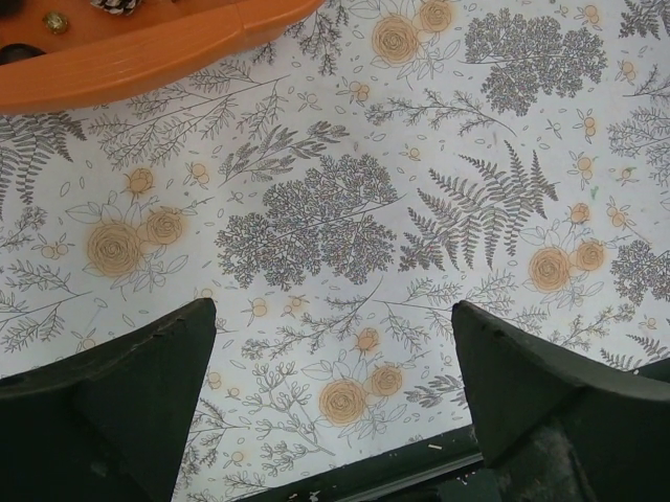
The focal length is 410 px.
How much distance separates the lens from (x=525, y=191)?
0.353 meters

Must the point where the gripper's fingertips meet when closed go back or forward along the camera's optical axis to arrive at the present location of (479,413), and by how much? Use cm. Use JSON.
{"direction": "back", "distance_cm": 2.9}

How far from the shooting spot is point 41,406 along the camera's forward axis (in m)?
0.062

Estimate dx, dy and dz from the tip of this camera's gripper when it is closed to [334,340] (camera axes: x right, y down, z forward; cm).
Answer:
(0.0, 5.2, 19.0)

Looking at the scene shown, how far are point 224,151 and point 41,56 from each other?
0.134m

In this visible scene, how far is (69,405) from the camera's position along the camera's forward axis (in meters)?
0.068

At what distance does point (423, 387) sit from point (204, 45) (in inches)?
11.82

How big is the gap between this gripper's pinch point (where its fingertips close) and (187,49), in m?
0.159

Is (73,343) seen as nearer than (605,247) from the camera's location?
Yes

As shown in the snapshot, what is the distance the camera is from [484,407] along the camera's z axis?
11.6cm

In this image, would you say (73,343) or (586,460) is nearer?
(586,460)

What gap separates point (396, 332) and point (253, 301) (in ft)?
0.398

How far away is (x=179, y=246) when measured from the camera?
12.58 inches

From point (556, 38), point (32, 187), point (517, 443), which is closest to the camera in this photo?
point (517, 443)

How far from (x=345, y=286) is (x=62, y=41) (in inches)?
10.97

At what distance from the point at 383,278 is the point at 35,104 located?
0.835 ft

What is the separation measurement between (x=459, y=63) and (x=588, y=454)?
1.115 ft

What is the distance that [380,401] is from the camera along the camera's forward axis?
0.346m

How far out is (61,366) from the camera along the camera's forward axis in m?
0.083

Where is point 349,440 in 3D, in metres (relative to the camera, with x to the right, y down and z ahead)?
(0.011, 0.158, 0.345)

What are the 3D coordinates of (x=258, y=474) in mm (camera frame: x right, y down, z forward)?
(-65, 183, 337)

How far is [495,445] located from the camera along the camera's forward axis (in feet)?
0.351

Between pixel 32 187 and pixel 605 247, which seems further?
pixel 605 247

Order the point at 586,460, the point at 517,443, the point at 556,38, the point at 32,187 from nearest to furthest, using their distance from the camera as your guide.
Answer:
the point at 586,460 < the point at 517,443 < the point at 32,187 < the point at 556,38

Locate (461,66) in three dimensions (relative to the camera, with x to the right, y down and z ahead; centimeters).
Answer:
(10.5, -15.9, 34.1)

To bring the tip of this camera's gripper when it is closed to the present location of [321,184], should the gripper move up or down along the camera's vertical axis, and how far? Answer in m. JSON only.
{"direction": "up", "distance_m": 0.076}

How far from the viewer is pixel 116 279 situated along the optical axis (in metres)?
0.315
